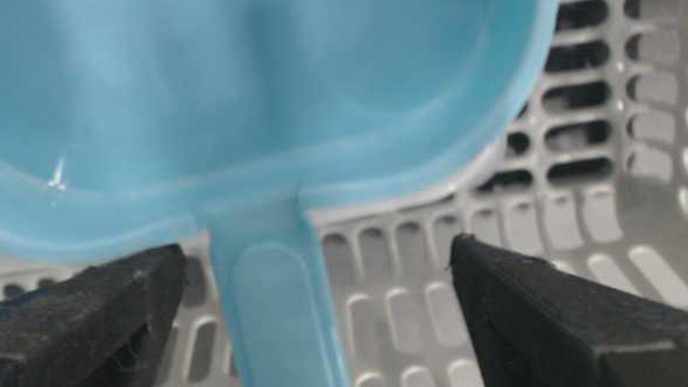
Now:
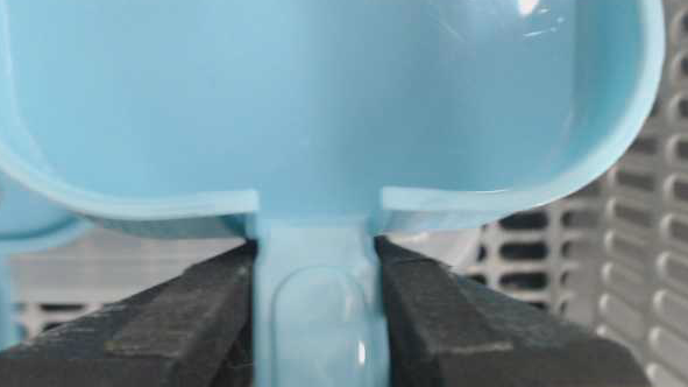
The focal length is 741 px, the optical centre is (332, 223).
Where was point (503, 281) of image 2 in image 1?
[549, 136]
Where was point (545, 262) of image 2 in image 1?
[600, 109]
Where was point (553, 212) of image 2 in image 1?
[610, 40]
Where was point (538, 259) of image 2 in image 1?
[591, 104]
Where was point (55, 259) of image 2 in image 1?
out of view
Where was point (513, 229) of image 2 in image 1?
[556, 69]
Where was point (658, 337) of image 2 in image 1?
out of view
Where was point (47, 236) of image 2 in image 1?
out of view
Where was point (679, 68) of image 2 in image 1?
out of view
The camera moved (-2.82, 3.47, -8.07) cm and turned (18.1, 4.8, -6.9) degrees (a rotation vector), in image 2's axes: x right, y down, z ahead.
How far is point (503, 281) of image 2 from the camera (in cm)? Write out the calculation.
Match in image 1: (549, 136)
Lens distortion: small
With the camera's turn undone = (549, 136) rotated by (-18.1, -4.8, 6.9) degrees = (481, 395)
Shift in y = 395 - 281 = 114 px
Pixels from centre = 395 - 223 = 172 px
Depth = (focal length * move down - pixels from centre * move ahead) / shift = (741 * 3.47 - 172 * (-8.07)) / 114 = (2571.27 - (-1388.04)) / 114 = 3959.31 / 114 = 34.7 cm
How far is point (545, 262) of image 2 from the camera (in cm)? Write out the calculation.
Match in image 1: (600, 109)
Lens distortion: small
With the camera's turn undone = (600, 109) rotated by (-18.1, -4.8, 6.9) degrees = (531, 373)
Shift in y = 373 - 262 = 111 px
Pixels from centre = 373 - 223 = 150 px
Depth = (focal length * move down - pixels from centre * move ahead) / shift = (741 * 3.47 - 150 * (-8.07)) / 111 = (2571.27 - (-1210.5)) / 111 = 3781.77 / 111 = 34.1 cm
